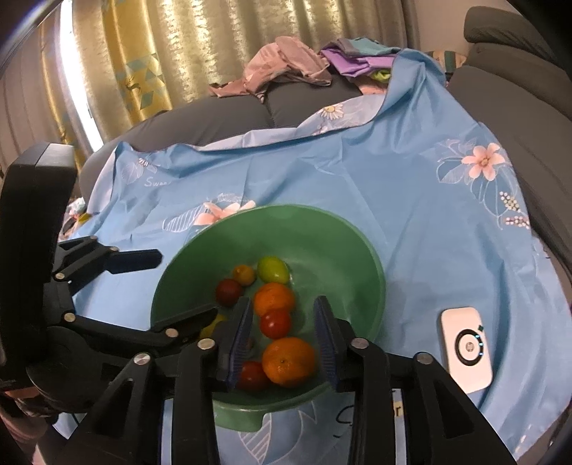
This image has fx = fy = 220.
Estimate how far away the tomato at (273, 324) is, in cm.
19.9
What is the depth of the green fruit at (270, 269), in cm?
25.4
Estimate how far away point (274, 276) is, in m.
0.239
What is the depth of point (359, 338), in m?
0.080
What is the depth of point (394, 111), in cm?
43.6
